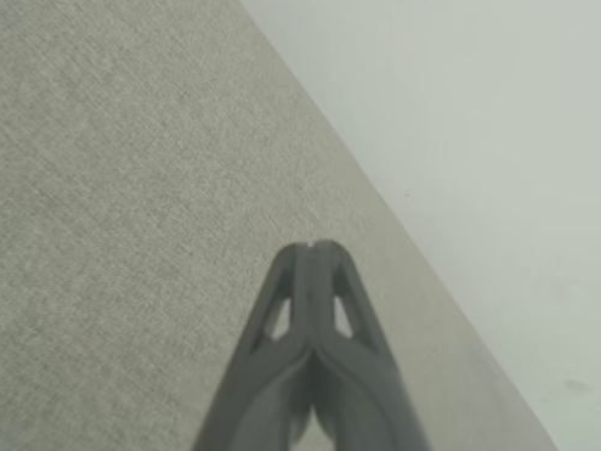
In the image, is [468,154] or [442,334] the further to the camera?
[468,154]

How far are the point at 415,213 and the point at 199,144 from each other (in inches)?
18.67

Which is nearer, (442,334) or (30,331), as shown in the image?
(30,331)

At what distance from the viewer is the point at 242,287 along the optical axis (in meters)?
0.26

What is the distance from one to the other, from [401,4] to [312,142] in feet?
0.86

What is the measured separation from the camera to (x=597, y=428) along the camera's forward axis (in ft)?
2.98

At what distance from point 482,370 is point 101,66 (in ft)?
1.22

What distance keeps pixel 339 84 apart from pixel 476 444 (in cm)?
38.4

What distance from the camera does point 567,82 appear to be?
0.59m

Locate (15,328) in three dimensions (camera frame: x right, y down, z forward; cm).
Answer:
(-8.0, 2.9, 17.1)

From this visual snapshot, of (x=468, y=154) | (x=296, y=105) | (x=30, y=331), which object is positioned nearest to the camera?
(x=30, y=331)

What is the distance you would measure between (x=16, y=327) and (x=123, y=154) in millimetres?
85

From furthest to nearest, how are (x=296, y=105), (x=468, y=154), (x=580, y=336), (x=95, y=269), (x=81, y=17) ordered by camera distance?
(x=580, y=336), (x=468, y=154), (x=296, y=105), (x=81, y=17), (x=95, y=269)

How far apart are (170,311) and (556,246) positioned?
0.61 meters

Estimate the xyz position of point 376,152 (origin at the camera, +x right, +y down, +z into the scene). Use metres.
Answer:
(0.087, -0.084, 0.671)

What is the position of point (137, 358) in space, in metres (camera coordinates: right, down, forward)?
(-0.054, 0.044, 0.201)

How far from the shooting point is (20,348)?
17.0 cm

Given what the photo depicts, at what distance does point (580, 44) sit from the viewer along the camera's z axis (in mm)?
564

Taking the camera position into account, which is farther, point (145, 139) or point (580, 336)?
point (580, 336)

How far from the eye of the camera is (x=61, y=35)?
23.3cm

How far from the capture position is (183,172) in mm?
261

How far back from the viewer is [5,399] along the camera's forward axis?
0.16 m

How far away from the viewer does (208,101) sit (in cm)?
30.0
